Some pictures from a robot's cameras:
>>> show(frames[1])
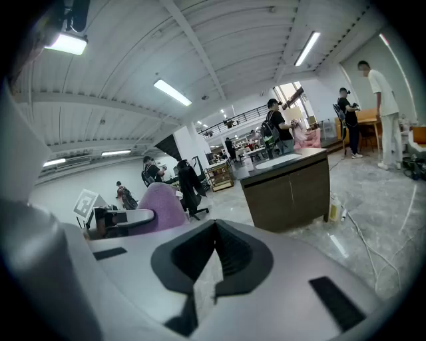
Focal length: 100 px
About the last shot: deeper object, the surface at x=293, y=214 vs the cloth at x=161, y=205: surface at x=293, y=214
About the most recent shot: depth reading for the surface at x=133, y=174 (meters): 4.0
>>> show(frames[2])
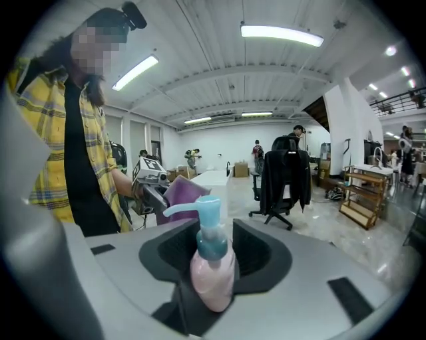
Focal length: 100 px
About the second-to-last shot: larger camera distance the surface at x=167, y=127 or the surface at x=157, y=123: surface at x=167, y=127
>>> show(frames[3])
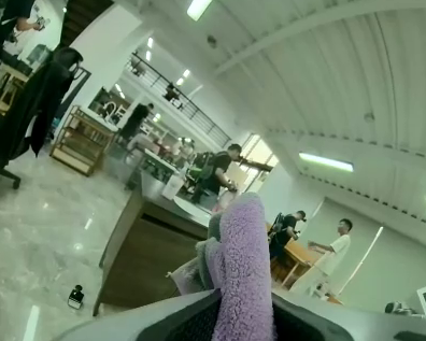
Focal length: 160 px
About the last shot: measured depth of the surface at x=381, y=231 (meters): 2.5
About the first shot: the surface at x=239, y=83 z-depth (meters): 2.5
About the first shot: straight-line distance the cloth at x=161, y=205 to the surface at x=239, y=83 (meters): 3.7
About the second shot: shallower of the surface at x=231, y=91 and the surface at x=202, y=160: surface at x=231, y=91
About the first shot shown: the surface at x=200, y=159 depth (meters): 3.6
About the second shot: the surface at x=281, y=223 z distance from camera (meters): 1.2
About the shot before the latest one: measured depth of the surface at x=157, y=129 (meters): 4.1
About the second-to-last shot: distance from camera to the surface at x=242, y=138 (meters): 4.6
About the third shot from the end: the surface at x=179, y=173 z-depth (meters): 1.5
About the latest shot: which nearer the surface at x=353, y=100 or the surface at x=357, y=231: surface at x=353, y=100
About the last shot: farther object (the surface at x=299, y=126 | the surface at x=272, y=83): surface at x=299, y=126
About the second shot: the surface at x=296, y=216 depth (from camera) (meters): 1.2
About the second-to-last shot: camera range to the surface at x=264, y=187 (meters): 1.0
